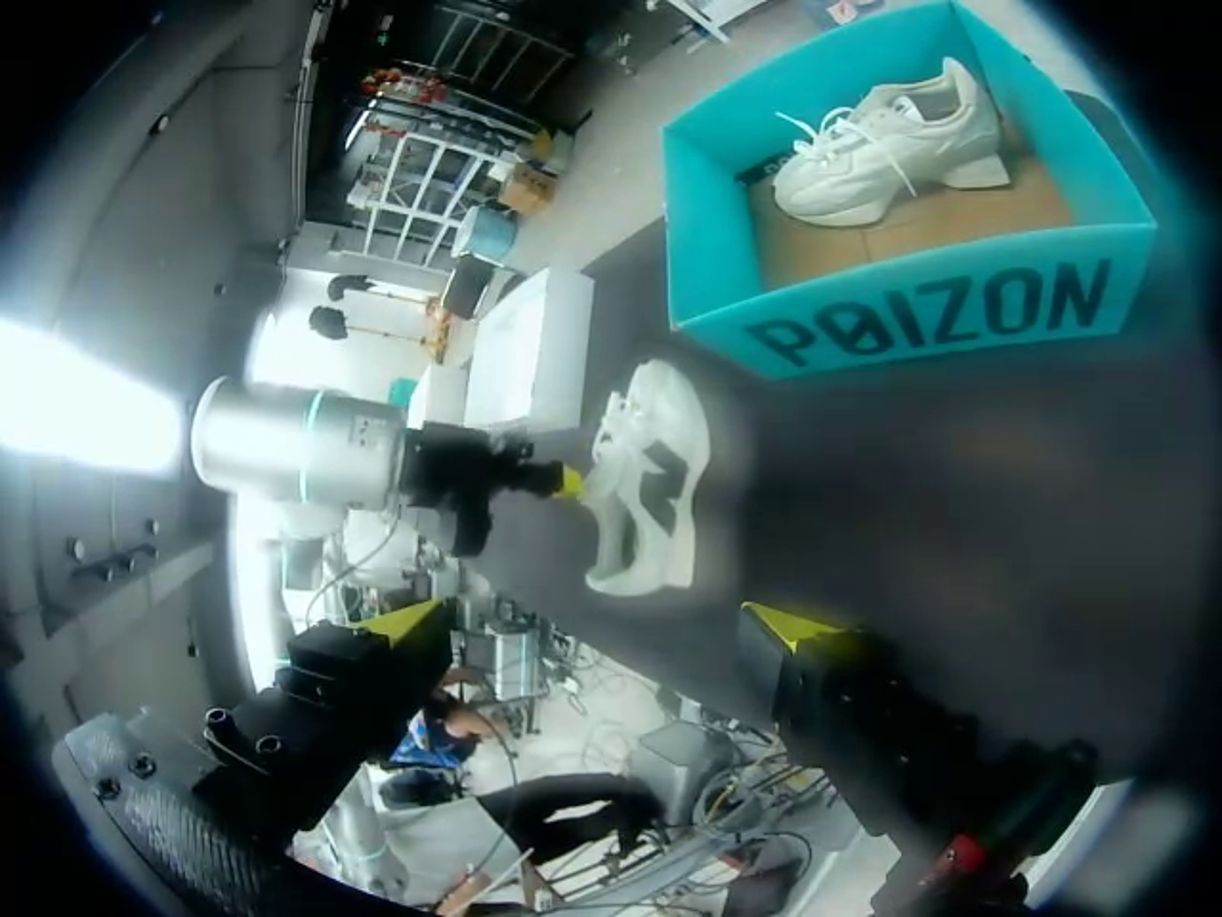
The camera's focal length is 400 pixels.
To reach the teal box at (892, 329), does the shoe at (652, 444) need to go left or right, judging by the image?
right

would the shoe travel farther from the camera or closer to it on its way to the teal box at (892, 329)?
closer

